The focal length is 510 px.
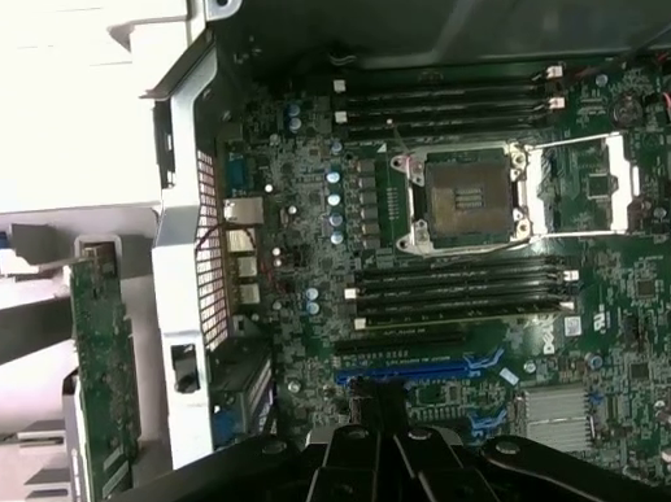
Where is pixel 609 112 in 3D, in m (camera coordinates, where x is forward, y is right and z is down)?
(0.347, 0.190, -0.096)

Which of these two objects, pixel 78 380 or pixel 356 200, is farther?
pixel 356 200

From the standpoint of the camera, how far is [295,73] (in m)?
0.340

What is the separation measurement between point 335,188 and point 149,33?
6.69 inches

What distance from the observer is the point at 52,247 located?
1.206ft

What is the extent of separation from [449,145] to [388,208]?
59 millimetres

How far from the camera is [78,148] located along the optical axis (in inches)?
14.69

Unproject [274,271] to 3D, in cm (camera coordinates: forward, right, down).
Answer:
(35.0, -4.1, 1.4)

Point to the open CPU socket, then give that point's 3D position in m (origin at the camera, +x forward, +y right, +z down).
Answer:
[466,196], at (0.348, 0.090, -0.037)

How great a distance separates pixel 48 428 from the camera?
355 mm

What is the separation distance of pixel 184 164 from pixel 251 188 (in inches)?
5.15

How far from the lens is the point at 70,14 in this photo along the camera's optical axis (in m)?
0.369

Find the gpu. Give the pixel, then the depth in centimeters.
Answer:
[103,365], 31.6 centimeters

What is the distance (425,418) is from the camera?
354 mm

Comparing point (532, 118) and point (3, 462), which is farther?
point (3, 462)

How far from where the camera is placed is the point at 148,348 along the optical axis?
1.219ft

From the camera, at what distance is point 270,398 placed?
33.7cm

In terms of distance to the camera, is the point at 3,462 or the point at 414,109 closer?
the point at 414,109

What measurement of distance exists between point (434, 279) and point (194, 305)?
191 mm
